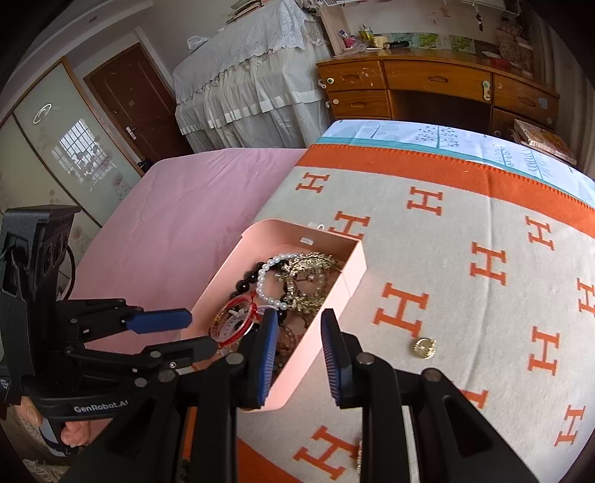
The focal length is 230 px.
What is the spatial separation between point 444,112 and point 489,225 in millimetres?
972

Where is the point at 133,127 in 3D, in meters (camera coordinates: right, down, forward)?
(-2.090, -1.631, 1.964)

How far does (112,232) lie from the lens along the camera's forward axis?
1049 mm

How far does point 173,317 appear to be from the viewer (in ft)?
0.552

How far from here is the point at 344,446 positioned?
139 millimetres

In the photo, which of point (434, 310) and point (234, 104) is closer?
point (434, 310)

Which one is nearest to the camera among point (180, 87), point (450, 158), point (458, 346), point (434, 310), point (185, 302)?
point (458, 346)

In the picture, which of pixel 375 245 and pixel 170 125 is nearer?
pixel 375 245

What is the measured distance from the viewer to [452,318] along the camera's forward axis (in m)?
0.167

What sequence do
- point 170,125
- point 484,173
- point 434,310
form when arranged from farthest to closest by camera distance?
point 170,125 > point 484,173 > point 434,310

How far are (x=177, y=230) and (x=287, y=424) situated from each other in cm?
68.0

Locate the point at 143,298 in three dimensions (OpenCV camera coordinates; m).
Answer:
(-0.455, 0.125, 0.549)

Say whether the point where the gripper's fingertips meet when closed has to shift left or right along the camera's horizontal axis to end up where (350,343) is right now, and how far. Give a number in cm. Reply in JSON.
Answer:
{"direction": "right", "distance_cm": 2.1}

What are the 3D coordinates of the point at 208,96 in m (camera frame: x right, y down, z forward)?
(-0.659, -1.171, 1.271)

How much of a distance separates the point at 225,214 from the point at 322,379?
537 mm

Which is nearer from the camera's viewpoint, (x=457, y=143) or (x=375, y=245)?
(x=375, y=245)

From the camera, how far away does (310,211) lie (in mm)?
308

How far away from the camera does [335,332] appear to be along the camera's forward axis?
0.320 feet

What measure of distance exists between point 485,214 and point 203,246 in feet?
1.978

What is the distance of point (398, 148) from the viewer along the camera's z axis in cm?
32.9

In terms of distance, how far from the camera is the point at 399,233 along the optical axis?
0.785 ft

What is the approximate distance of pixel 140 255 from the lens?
703mm

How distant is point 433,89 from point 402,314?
1.008 meters

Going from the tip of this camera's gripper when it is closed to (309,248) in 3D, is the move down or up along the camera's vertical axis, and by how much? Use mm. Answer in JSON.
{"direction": "up", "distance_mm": 45}

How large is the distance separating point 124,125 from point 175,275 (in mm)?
2827

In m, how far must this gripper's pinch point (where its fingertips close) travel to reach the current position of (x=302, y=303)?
0.087

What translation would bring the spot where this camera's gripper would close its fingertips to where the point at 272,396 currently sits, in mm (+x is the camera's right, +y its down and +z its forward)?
(-22, 74, 25)
